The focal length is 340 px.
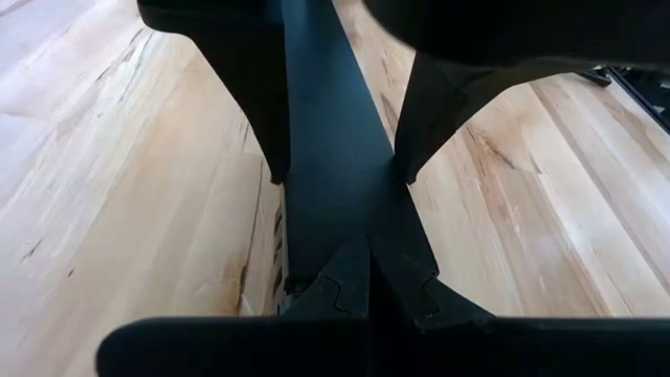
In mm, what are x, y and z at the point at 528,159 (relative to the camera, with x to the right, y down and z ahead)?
(115, -19, 203)

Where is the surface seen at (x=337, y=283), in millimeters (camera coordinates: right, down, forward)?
(0, 19, 71)

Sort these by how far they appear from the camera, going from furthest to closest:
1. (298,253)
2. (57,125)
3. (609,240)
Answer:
(609,240), (57,125), (298,253)

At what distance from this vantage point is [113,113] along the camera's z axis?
6.22 inches

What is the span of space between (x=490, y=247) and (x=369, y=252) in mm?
92

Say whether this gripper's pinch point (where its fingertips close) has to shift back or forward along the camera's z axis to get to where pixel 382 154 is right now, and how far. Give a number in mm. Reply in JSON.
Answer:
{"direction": "forward", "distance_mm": 28}

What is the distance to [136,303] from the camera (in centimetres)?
11.1

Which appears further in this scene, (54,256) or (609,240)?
(609,240)

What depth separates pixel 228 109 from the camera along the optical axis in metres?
0.18

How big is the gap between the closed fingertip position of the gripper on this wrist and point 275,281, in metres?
0.04

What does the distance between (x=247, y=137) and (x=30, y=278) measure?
0.318 ft

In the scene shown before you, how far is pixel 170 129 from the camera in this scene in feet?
0.52

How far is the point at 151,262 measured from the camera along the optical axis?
0.12m

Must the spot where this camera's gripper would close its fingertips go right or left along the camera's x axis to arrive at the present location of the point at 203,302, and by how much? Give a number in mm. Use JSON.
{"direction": "left", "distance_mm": 56}

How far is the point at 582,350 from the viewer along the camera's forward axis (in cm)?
3.6

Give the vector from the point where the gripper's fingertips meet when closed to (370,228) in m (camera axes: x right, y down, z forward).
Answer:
(0.001, -0.007, 0.002)

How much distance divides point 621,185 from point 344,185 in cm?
19.2

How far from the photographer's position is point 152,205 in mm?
134

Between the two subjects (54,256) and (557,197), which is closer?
(54,256)

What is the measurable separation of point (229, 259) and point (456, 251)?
3.80 inches

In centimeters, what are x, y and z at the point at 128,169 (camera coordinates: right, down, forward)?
(-8.8, -1.0, 14.1)

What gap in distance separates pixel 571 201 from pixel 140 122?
0.748 feet

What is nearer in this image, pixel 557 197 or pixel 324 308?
pixel 324 308

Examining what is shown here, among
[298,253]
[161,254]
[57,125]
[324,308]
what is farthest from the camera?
[57,125]

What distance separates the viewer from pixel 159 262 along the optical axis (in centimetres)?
12.1

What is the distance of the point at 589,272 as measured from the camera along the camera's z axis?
159 mm
